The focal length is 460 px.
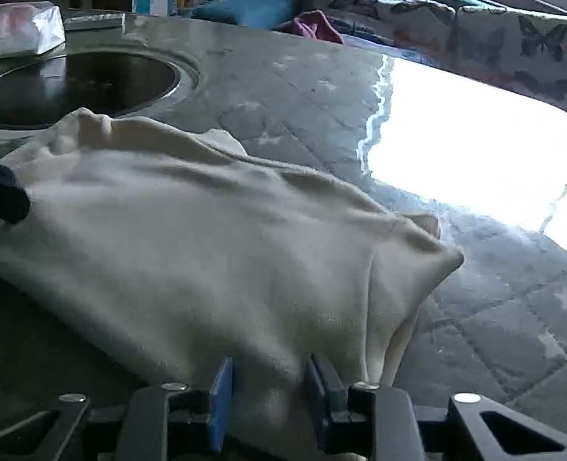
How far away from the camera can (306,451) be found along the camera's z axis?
0.474ft

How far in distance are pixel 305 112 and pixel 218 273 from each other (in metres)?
0.257

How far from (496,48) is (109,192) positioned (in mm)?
1840

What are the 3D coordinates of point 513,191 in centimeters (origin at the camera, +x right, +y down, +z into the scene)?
(19.2, -3.5, 35.2)

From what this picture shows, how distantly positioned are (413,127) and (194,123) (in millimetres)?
206

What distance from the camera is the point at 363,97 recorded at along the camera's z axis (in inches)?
18.85

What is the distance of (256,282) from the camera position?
0.647ft

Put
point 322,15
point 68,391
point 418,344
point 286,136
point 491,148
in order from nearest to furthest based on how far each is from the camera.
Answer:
point 68,391
point 418,344
point 286,136
point 491,148
point 322,15

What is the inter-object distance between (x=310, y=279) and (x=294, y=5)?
1911 mm

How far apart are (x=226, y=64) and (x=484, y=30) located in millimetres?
1548

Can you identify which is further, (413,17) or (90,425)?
(413,17)

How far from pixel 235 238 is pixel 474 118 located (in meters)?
0.380

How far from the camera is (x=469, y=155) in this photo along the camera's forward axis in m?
0.396

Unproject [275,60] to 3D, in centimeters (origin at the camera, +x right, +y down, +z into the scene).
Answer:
(-0.9, -21.0, 54.9)

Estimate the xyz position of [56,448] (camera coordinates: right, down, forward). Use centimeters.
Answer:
(-4.0, 3.8, 6.8)

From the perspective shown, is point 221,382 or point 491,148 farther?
point 491,148

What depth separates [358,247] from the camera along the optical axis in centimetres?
21.6

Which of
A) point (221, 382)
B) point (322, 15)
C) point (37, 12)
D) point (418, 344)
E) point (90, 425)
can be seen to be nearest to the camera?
point (90, 425)

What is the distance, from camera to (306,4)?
1842mm

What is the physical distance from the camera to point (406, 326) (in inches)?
7.54

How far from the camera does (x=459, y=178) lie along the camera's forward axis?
1.165ft

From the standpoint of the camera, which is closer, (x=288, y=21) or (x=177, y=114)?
(x=177, y=114)

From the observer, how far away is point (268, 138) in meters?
0.366
